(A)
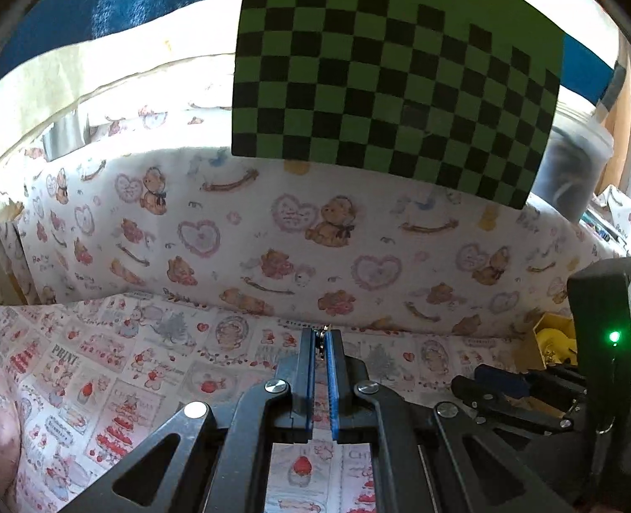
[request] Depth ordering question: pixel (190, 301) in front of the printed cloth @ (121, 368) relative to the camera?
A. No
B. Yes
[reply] A.
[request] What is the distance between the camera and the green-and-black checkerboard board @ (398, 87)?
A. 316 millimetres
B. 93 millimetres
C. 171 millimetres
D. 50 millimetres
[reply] B.
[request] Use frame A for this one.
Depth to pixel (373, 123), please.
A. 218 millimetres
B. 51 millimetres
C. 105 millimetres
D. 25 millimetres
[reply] C.
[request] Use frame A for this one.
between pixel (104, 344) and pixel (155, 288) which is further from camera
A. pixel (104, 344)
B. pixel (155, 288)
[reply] B.
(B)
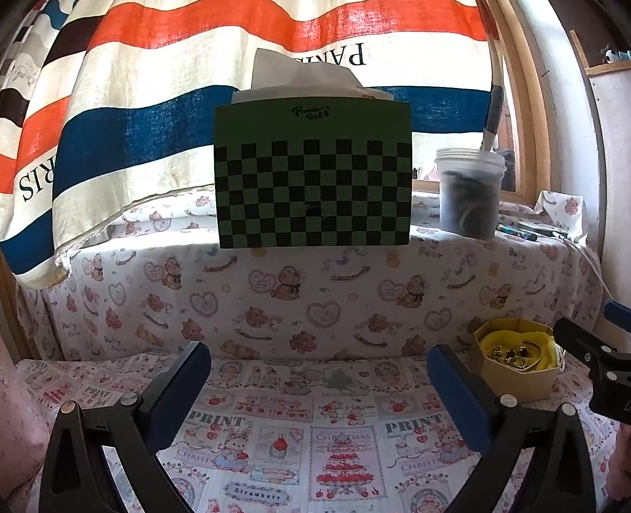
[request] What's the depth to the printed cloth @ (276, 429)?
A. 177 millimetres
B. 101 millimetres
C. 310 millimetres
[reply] A.
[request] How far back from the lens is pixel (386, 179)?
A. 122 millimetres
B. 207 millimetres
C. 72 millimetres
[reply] B.
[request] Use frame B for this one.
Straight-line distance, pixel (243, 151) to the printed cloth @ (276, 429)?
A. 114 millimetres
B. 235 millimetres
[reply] B.
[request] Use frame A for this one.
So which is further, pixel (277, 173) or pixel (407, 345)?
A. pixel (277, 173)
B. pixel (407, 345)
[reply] B.
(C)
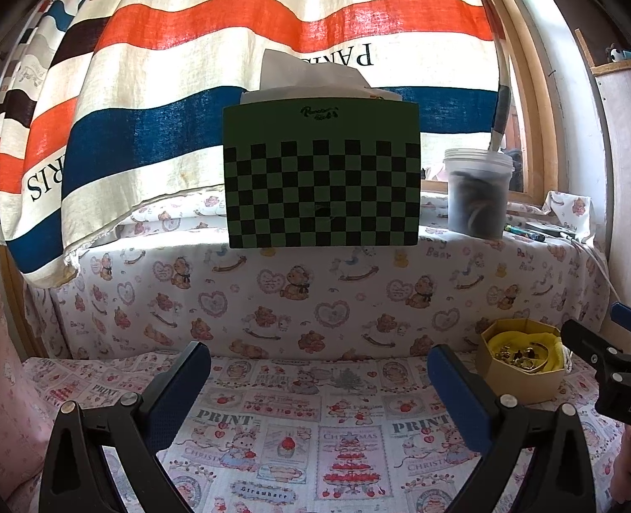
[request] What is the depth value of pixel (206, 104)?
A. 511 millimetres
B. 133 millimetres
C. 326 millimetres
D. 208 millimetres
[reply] D.
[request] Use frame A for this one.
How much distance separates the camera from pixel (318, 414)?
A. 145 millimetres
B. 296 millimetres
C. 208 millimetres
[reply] A.
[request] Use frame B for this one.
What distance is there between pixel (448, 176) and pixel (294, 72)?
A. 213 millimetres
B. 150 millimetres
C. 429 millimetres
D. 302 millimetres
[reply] A.
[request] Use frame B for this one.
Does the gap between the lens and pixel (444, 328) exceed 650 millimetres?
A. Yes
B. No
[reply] B.
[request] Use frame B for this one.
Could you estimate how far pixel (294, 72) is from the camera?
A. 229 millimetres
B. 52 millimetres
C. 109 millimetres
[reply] A.
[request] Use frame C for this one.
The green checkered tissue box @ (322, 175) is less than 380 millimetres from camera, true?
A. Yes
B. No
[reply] A.
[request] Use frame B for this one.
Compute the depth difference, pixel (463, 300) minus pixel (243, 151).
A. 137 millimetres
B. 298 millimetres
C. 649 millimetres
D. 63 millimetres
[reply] D.
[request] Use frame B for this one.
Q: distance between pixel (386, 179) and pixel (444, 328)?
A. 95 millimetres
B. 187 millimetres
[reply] B.
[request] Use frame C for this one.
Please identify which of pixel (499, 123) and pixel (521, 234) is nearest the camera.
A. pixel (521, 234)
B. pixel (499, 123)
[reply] B.
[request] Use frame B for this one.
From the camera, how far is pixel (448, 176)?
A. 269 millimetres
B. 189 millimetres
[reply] A.
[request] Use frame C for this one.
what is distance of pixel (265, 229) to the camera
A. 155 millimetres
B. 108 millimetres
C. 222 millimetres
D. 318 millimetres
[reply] C.
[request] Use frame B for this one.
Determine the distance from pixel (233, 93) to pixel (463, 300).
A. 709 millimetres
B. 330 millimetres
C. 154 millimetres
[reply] B.
